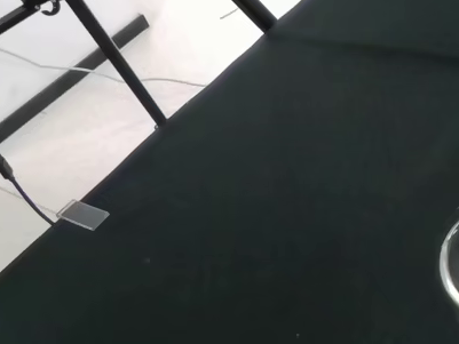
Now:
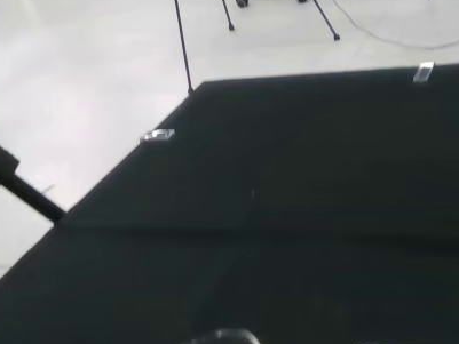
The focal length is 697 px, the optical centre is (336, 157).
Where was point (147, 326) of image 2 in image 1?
[381, 164]
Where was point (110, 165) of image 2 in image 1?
out of view
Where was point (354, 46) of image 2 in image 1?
out of view
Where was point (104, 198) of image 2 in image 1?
[322, 6]
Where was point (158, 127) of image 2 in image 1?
out of view
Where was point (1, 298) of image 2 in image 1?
[208, 108]
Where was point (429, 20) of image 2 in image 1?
out of view
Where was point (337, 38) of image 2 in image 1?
out of view
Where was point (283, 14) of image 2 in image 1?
out of view
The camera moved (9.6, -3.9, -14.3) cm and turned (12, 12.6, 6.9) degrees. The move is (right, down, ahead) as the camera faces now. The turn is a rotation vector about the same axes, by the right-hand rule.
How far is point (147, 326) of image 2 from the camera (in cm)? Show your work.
In image 1: (381, 164)
Lens distortion: small
With the camera's turn undone = (381, 164) rotated by (-12, -12.6, -6.9) degrees = (235, 317)
Disparity in x = 235 - 147 = 88 px
Pixels from centre = 235 - 336 = -101 px
Depth = (focal length · move right - pixels from centre · move ahead) / disparity = (697 · 9.6 - (-101) · (-14.3)) / 88 = (6691.2 - 1444.3) / 88 = 5246.9 / 88 = 59.6 cm
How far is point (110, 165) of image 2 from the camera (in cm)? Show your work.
In image 1: out of view, so can't triangulate
Depth by eye ≈ 253.2 cm
